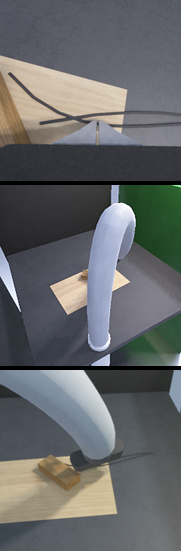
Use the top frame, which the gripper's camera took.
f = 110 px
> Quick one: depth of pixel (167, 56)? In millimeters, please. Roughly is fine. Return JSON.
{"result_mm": 190}
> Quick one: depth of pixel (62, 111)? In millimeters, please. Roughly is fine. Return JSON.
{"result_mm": 144}
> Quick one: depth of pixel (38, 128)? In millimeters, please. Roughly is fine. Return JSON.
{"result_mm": 136}
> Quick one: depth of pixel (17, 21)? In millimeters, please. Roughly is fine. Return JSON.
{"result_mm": 182}
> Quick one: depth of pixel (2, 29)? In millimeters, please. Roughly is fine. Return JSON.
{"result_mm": 175}
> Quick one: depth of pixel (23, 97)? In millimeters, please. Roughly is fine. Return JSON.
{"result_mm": 146}
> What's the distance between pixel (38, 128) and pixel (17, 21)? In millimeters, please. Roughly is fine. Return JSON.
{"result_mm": 165}
